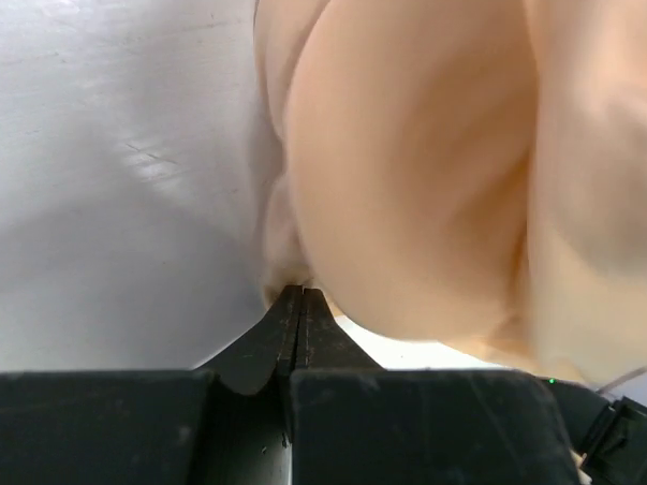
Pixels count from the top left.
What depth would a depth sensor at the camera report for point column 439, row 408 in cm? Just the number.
3.2
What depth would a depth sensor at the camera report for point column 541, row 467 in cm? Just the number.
2.9
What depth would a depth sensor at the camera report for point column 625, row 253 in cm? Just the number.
14.4
